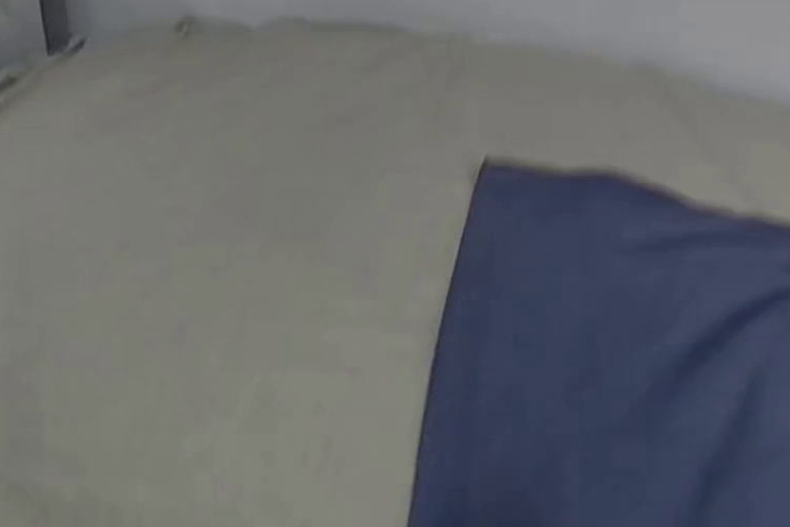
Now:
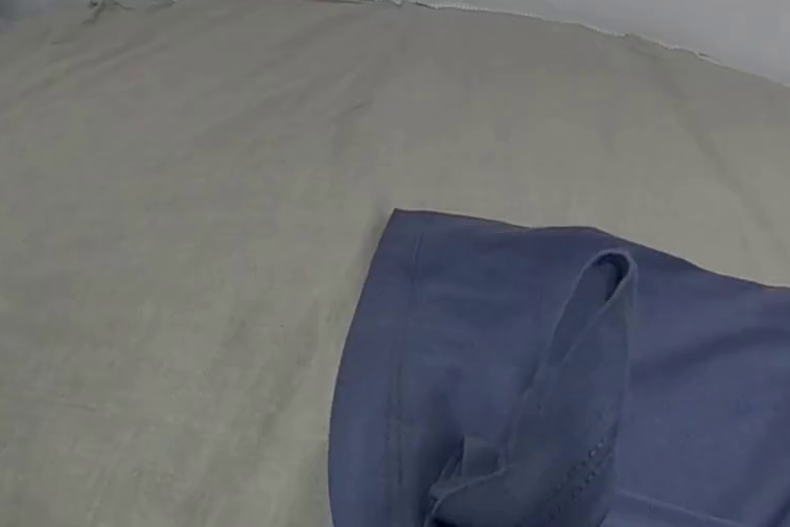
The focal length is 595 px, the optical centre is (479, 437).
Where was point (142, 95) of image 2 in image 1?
[266, 93]
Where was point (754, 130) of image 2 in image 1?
[743, 131]
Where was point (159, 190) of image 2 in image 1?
[310, 149]
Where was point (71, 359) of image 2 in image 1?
[277, 231]
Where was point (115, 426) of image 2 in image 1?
[322, 261]
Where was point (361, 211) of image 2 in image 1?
[461, 166]
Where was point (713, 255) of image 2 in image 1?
[702, 201]
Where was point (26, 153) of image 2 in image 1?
[181, 125]
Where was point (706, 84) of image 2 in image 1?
[706, 99]
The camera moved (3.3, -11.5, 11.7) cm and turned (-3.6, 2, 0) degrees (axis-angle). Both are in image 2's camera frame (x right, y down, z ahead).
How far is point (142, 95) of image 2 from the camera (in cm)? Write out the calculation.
Same point in image 1: (266, 93)
Lens distortion: too large to triangulate
Estimated depth ≈ 38.4 cm
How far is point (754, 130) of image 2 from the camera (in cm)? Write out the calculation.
Same point in image 1: (743, 131)
Lens distortion: too large to triangulate
Estimated depth ≈ 49.6 cm
